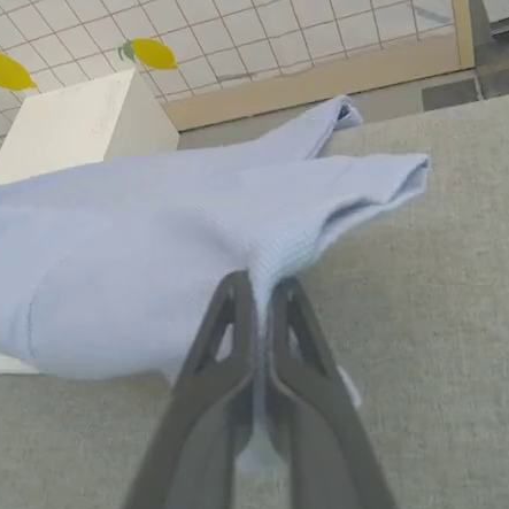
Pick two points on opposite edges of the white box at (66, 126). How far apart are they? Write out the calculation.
Real size ≈ 25.0 cm
Opposite edges: (4, 139), (162, 108)
Size in the image = √((162 - 4)² + (139 - 108)²) = 161 px
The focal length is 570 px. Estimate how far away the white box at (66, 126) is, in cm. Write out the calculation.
Distance = focal length · real size / size in the image = 570 · 25.0 / 161 = 88.5 cm
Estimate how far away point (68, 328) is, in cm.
18.5
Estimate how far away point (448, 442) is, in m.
0.187
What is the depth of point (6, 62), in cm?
87.1
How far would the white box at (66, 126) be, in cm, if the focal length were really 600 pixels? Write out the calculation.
Distance = focal length · real size / size in the image = 600 · 25.0 / 161 = 93.2 cm
